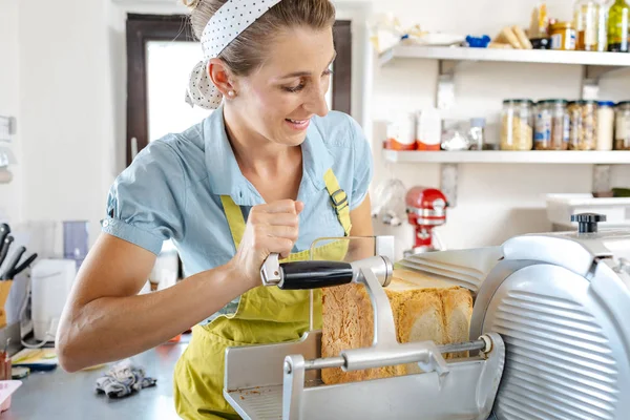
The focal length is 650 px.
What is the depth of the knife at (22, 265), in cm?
215.3
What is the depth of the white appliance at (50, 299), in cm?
217.2
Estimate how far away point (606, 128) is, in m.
2.484
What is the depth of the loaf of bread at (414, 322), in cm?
85.7
